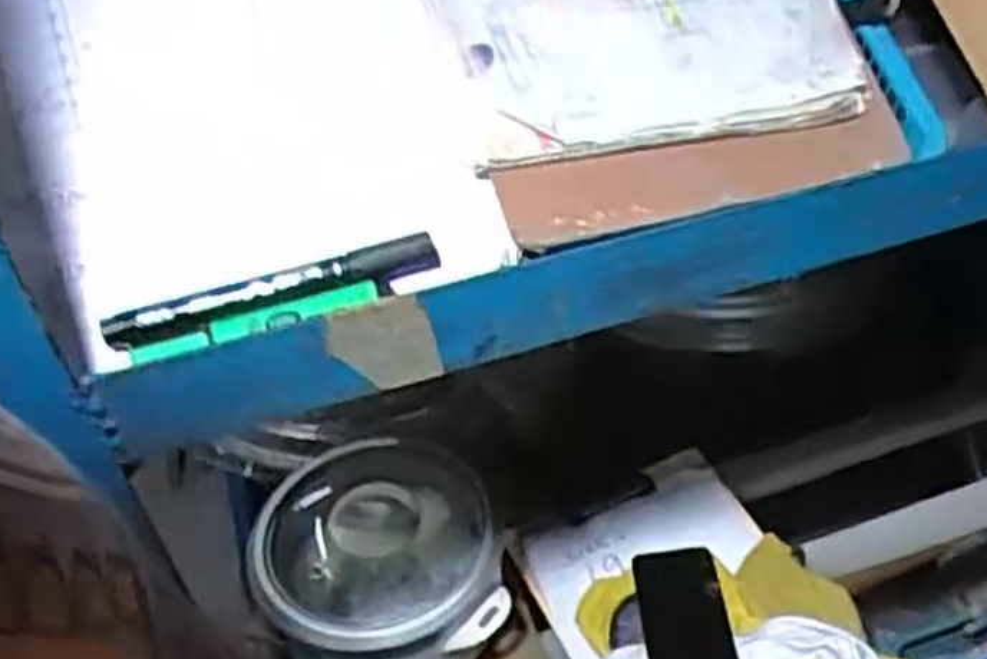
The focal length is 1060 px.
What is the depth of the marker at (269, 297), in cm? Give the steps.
Edge pixels: (106, 345), (438, 256)
True size across the view: about 15.1 cm
Apparent size = sqrt((438 - 106)^2 + (345 - 256)^2) = 344 px
Depth = focal length * true size / apparent size = 1060 * 15.1 / 344 = 46.5 cm
